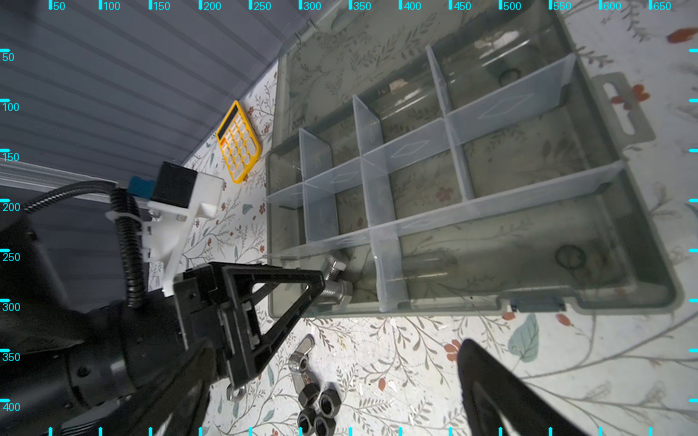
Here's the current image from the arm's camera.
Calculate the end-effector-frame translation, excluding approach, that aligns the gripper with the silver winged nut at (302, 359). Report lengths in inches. left 1.5 inches, down 7.2 inches
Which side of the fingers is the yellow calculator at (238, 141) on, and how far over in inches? left 6.9 inches
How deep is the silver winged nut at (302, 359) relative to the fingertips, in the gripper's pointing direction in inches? about 4.8 inches
